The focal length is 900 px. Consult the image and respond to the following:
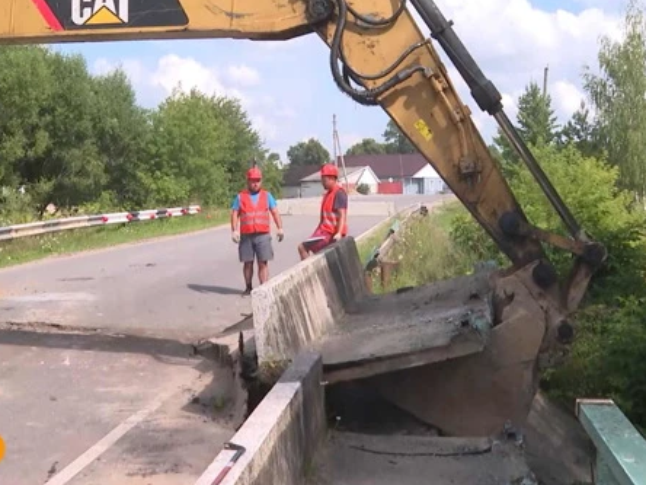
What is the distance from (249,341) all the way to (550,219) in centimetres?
836

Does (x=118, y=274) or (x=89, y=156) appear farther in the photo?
(x=89, y=156)

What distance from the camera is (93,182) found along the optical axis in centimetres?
3792

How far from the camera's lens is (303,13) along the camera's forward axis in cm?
709

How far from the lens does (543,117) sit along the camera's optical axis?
36.7 m

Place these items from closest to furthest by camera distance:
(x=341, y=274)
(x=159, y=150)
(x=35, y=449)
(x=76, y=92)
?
(x=35, y=449)
(x=341, y=274)
(x=76, y=92)
(x=159, y=150)

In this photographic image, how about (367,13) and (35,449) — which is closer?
(35,449)

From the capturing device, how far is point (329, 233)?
10856mm

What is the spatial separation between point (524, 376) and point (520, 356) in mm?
138

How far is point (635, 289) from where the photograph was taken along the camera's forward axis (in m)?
10.6

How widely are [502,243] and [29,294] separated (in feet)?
27.0

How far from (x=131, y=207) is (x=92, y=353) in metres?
33.2

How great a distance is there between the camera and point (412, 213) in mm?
28227

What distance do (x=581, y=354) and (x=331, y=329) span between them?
2.31 meters

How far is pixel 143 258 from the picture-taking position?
19.0 meters

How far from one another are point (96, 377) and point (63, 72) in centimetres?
3183

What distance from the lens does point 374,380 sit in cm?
660

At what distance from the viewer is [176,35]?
733 cm

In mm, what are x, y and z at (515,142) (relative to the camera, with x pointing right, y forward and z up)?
(1403, 6751, 735)

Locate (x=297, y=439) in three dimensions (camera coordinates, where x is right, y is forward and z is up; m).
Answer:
(-0.14, 5.03, -1.09)

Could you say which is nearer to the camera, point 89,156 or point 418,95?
point 418,95

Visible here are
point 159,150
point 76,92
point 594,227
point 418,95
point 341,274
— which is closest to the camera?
point 418,95

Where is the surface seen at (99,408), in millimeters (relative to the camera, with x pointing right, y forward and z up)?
(-1696, 6781, -1263)
